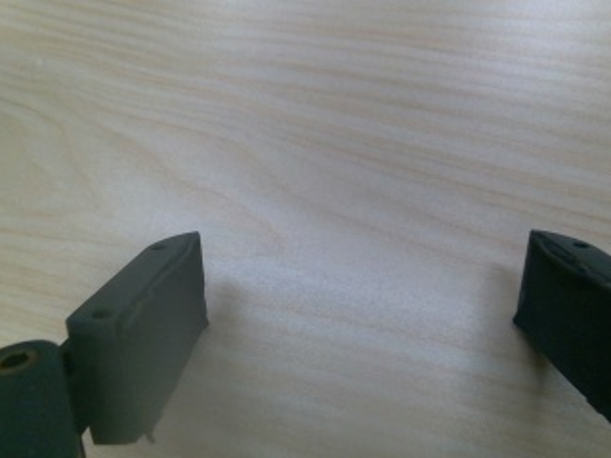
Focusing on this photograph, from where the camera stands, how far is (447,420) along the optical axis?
0.305 ft

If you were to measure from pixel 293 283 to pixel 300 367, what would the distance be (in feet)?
0.069

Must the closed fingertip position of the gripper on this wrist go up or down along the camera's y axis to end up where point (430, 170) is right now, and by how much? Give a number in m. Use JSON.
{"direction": "up", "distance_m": 0.023}

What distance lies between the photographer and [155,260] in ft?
0.257

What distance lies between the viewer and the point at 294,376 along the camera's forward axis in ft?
0.326

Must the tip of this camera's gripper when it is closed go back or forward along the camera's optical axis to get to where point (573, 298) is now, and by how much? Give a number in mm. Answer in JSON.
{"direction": "back", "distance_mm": 41}

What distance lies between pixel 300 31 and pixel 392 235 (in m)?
0.083

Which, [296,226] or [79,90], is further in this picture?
[79,90]

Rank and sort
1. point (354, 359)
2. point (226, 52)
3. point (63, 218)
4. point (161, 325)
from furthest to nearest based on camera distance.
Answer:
point (226, 52), point (63, 218), point (354, 359), point (161, 325)

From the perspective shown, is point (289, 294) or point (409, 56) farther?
point (409, 56)

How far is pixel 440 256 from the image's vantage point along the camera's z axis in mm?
109

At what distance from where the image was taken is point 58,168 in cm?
12.9

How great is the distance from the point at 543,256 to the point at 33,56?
0.172 metres

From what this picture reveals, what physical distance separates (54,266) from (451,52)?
0.138 metres

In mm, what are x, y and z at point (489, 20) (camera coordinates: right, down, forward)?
(65, -73, 142)

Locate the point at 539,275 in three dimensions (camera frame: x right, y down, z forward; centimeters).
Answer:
(4.6, 0.9, 7.9)

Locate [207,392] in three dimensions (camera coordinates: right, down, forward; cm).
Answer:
(-2.3, 3.9, 9.9)

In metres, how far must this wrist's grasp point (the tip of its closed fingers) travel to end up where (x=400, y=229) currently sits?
0.013

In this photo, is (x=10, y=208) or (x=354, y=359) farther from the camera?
(x=10, y=208)

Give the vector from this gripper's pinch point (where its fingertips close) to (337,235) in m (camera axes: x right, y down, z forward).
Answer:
(-0.006, -0.005, 0.002)

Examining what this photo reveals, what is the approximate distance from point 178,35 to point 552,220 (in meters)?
0.136

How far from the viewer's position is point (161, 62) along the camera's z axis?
0.144 meters

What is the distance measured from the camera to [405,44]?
0.139 metres

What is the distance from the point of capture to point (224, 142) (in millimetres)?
128

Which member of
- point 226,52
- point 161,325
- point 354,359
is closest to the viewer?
point 161,325

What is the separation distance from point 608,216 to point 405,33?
3.42 inches

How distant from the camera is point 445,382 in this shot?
0.096m
